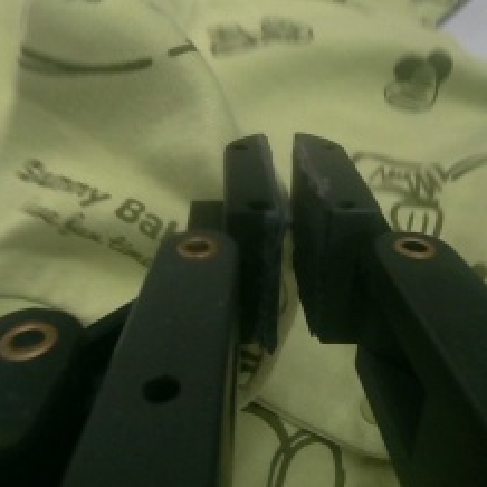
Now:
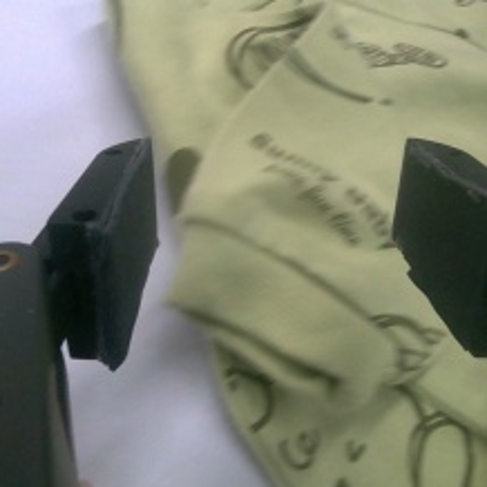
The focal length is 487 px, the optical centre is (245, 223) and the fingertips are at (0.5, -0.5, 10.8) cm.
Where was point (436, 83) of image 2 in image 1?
[305, 57]
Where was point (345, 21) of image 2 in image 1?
[202, 5]
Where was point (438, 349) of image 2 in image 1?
[282, 361]
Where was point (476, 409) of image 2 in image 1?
[339, 422]
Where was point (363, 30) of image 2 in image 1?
[223, 12]
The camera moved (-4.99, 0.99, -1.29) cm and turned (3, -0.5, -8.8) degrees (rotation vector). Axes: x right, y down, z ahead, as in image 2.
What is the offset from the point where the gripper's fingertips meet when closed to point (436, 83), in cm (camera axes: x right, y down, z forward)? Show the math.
In image 1: (305, 57)
Lens distortion: small
Corrected for the turn = (305, 57) rotated by (-3, 0.5, 8.8) degrees = (331, 96)
Parallax in x = 331 − 436 = -105 px
Pixels from centre = 331 − 245 = 86 px
Depth = (focal length × move right − pixels from centre × move ahead) ÷ parallax = (487 × (-4.99) − 86 × (-1.29)) ÷ (-105) = (-2430.13 − (-110.94)) ÷ (-105) = -2319.19 ÷ (-105) = 22.1 cm
Right of the camera = (x − centre x) × depth ÷ focal length = (436 − 245) × 22.1 ÷ 487 = 8.7 cm
Down from the camera = (y − centre y) × depth ÷ focal length = (83 − 223) × 22.1 ÷ 487 = -6.4 cm
Offset = (right, down, depth) − fingertips = (8.7, -6.4, 22.1) − (0.5, -0.5, 10.8) = (8.2, -5.9, 11.3) cm
Between the fingers? no
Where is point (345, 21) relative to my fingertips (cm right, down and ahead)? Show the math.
In image 1: (202, 5)
Lens distortion: small
Corrected for the turn = (202, 5) rotated by (-3, 0.5, 8.8) degrees = (238, 31)
Parallax in x = 238 − 345 = -107 px
Pixels from centre = 238 − 245 = -7 px
Depth = (focal length × move right − pixels from centre × move ahead) ÷ parallax = (487 × (-4.99) − (-7) × (-1.29)) ÷ (-107) = (-2430.13 − 9.03) ÷ (-107) = -2439.16 ÷ (-107) = 22.8 cm
Right of the camera = (x − centre x) × depth ÷ focal length = (345 − 245) × 22.8 ÷ 487 = 4.7 cm
Down from the camera = (y − centre y) × depth ÷ focal length = (21 − 223) × 22.8 ÷ 487 = -9.5 cm
Offset = (right, down, depth) − fingertips = (4.7, -9.5, 22.8) − (0.5, -0.5, 10.8) = (4.2, -9.0, 12.0) cm
Between the fingers? no
